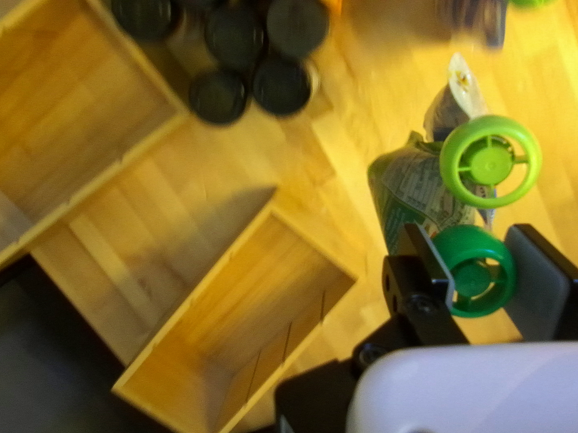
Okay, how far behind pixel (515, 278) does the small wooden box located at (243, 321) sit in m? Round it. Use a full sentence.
From the viewpoint, the small wooden box located at (243, 321) is farther than pixel (515, 278) by approximately 0.38 m.
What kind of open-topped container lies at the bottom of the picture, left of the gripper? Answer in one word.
Box
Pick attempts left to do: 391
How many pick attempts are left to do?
There are 391 pick attempts left to do.
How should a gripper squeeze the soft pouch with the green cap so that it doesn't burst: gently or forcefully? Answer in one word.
Gently
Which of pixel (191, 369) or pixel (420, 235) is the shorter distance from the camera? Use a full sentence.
When pixel (191, 369) and pixel (420, 235) are compared by distance to the camera, the closer is pixel (420, 235).
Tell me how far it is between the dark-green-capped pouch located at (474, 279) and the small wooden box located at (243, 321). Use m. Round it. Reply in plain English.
Straight-line distance, the dark-green-capped pouch located at (474, 279) to the small wooden box located at (243, 321): 0.40 m.
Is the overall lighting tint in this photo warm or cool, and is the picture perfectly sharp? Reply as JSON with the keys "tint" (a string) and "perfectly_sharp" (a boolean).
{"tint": "warm", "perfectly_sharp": false}
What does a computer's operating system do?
It manages the computer's hardware and lets other programs run on it.
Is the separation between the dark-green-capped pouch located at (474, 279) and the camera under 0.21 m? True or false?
true
